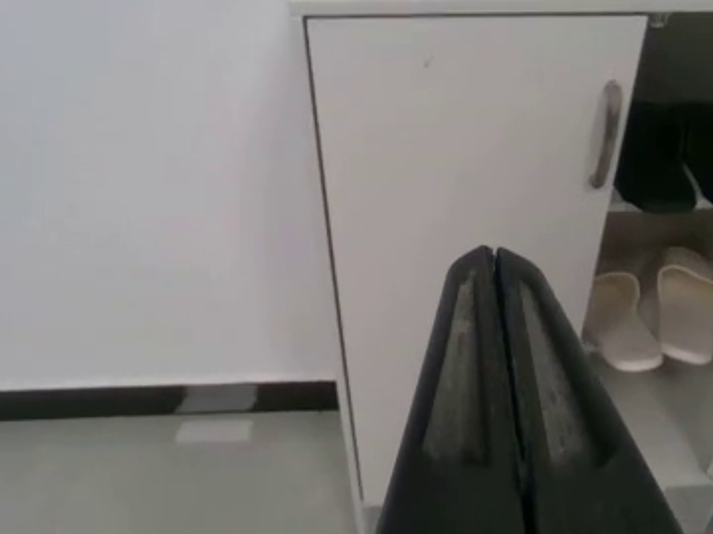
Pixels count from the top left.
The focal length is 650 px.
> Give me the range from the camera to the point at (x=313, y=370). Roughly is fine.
Roughly 105 centimetres from the viewpoint.
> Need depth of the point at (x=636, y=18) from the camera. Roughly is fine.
Maybe 46 centimetres.
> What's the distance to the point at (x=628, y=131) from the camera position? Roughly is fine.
Approximately 67 centimetres.
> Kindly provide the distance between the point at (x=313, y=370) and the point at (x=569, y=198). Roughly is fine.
That's roughly 60 centimetres.
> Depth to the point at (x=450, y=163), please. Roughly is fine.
Maybe 53 centimetres.
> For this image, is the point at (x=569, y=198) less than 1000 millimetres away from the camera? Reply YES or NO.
YES
